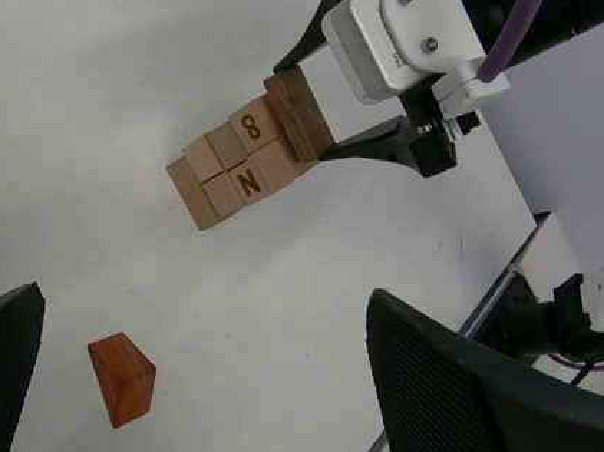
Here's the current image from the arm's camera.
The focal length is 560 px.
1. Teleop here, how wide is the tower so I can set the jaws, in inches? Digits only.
2.4
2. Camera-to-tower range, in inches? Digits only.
15.7
